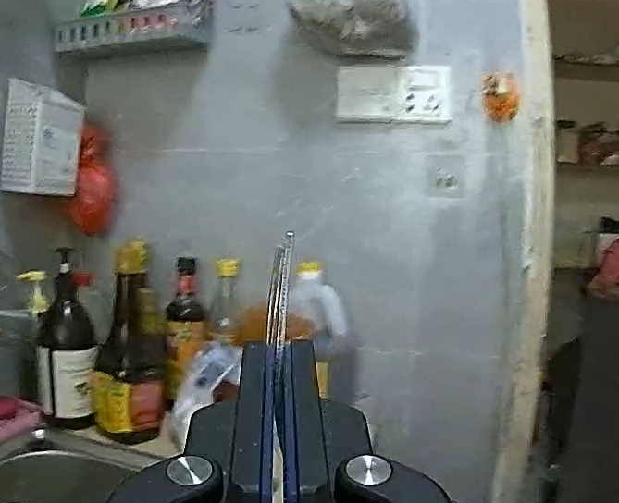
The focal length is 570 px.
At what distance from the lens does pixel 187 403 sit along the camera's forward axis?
0.738 meters

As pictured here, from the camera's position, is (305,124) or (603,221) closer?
(305,124)

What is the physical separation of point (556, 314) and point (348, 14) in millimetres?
1662

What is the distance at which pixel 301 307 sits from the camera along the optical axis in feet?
2.628

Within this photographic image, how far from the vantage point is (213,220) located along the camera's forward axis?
0.903 m

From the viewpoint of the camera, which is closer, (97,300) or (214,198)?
(97,300)

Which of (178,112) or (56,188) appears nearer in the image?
(56,188)

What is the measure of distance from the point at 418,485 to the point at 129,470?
0.673 m

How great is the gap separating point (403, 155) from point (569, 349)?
1191mm

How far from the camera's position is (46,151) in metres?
0.755

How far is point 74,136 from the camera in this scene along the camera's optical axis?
0.813 metres

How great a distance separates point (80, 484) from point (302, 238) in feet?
1.596

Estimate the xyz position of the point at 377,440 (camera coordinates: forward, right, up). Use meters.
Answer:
(0.862, 0.111, -0.300)

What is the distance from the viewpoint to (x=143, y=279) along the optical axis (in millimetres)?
919

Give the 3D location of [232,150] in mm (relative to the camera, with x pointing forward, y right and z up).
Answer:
(889, -122, 161)

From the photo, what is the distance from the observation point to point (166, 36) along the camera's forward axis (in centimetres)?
79.9

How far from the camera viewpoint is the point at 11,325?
767 mm
